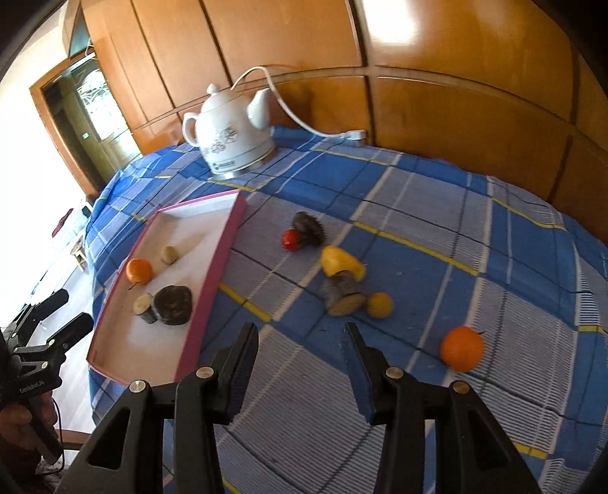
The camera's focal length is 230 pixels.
point (410, 178) depth estimate (inches): 12.5
real distance point (410, 178) to point (166, 187) (inches): 21.0
camera-to-point (292, 93) distance (inches): 16.7
farther item, point (419, 165) vs point (166, 187): point (166, 187)
